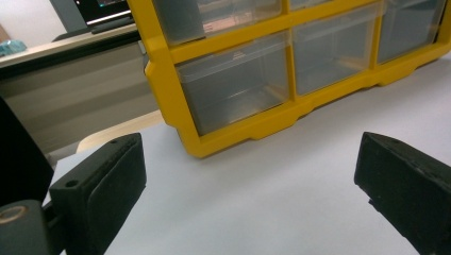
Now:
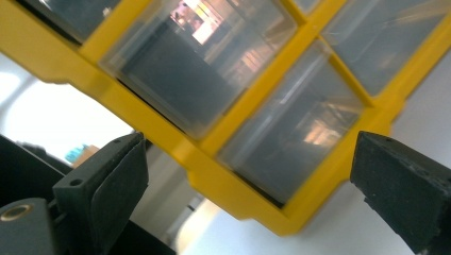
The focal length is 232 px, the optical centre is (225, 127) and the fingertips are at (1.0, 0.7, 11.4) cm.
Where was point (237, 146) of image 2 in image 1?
[196, 68]
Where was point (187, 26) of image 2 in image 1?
out of view
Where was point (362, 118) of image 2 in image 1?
[282, 105]
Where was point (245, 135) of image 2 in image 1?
[206, 63]
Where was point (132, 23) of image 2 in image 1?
out of view
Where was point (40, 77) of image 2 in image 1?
out of view
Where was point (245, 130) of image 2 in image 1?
[207, 59]
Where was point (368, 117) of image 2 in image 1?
[286, 106]
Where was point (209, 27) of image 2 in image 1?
out of view
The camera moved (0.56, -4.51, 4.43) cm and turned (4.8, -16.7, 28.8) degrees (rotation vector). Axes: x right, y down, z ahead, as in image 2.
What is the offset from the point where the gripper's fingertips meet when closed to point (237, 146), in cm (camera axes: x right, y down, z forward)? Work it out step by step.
In image 1: (196, 68)
Lens distortion: small
Without the rotation = (196, 68) rotated by (-4.8, 16.7, -28.8) degrees = (242, 92)
Disparity in y = 92 - 146 = -54 px
Pixels from centre = 92 - 127 = -35 px
Depth = (focal length * move down - pixels from centre * move ahead) / disparity = (232 * (-4.51) - (-35) * 4.43) / (-54) = (-1046.32 - (-155.05)) / (-54) = -891.27 / (-54) = 16.5 cm
Right of the camera = (x - centre x) * depth / focal length = (237 - 225) * 16.5 / 232 = 0.9 cm
Down from the camera = (y - centre y) * depth / focal length = (146 - 127) * 16.5 / 232 = 1.4 cm
Offset = (right, down, depth) - fingertips = (0.9, 1.4, 16.5) - (1.0, 0.7, 11.4) = (-0.1, 0.7, 5.1) cm
Between the fingers? no
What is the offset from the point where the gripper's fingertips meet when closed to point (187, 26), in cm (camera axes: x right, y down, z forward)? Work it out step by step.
In image 1: out of view, so can't triangulate
Estimated depth ≈ 15.4 cm
Right of the camera = (x - centre x) * depth / focal length = (187 - 225) * 15.4 / 232 = -2.5 cm
Down from the camera = (y - centre y) * depth / focal length = (26 - 127) * 15.4 / 232 = -6.7 cm
Offset = (right, down, depth) - fingertips = (-2.5, -6.7, 15.4) - (1.0, 0.7, 11.4) = (-3.5, -7.4, 4.0) cm
Between the fingers? no
